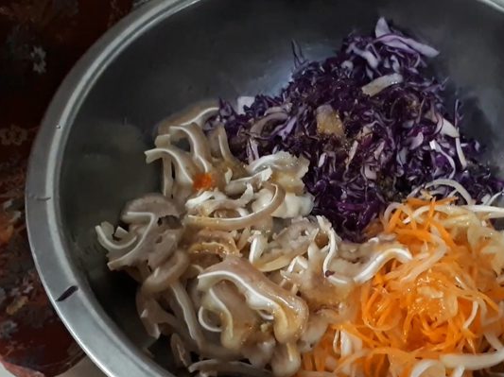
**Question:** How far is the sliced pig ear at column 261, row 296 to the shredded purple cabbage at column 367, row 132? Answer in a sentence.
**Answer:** Measured point to point, the sliced pig ear at column 261, row 296 and the shredded purple cabbage at column 367, row 132 are 12.8 cm apart.

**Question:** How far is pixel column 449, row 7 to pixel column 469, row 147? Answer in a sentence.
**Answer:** Measured point to point, pixel column 449, row 7 and pixel column 469, row 147 are 8.3 cm apart.

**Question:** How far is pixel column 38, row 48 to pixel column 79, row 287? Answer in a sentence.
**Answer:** Measured point to point, pixel column 38, row 48 and pixel column 79, row 287 are 13.6 cm apart.

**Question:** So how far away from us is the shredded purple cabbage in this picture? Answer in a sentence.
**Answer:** Looking through the camera, the shredded purple cabbage is about 61.7 cm away.

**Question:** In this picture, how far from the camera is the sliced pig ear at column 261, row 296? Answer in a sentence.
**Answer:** The sliced pig ear at column 261, row 296 lies at roughly 53.9 cm from the camera.

